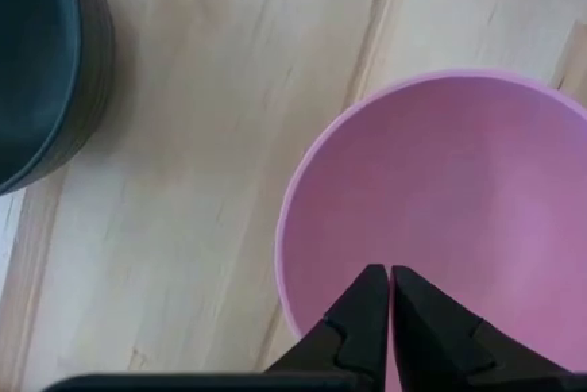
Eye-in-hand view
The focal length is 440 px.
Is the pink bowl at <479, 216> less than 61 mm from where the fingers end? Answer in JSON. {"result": false}
